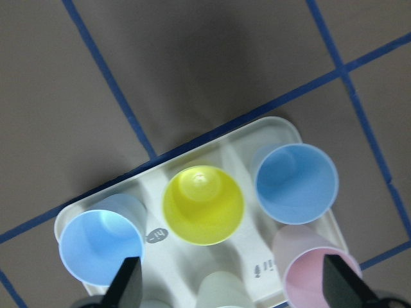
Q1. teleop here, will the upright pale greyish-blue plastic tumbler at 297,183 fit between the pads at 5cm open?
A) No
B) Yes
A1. A)

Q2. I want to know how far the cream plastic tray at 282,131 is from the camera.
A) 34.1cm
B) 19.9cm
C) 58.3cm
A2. A)

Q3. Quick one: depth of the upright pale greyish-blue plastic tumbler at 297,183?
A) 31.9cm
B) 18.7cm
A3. A)

